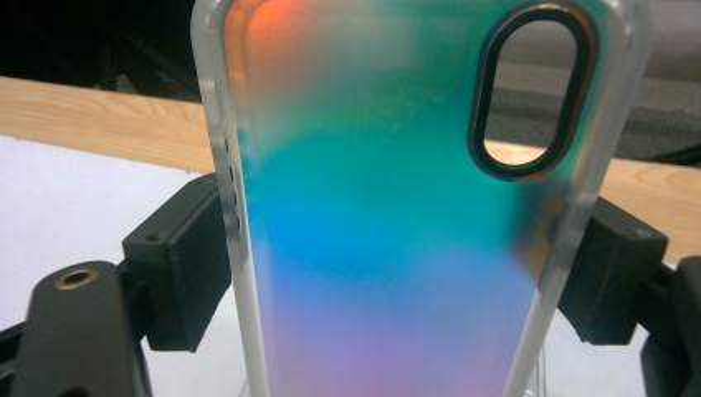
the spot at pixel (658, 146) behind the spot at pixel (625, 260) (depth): 114.3 cm
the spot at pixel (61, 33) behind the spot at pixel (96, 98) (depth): 74.1 cm
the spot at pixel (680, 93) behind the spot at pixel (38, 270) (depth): 109.0 cm
